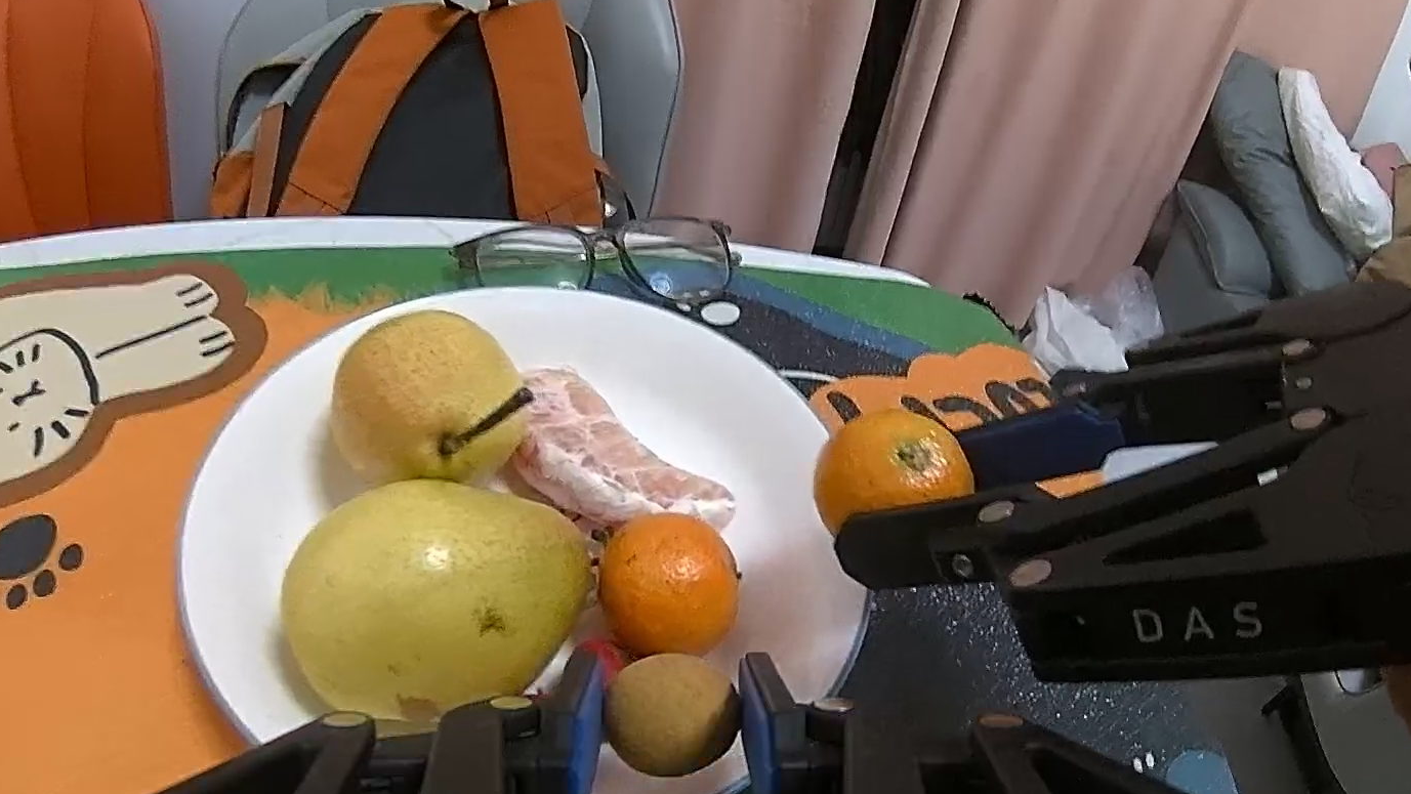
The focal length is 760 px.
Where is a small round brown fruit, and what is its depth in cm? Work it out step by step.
Position in the image: (673, 710)
Opposite edges: (672, 654), (672, 776)
Span in pixels = 776 - 654 = 122 px
Real span ≈ 2.4 cm
Distance from the camera = focal length · real span / span in pixels = 760 · 2.4 / 122 = 15.0 cm
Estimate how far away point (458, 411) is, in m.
0.20
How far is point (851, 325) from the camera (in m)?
0.37
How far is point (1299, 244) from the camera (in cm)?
123.6
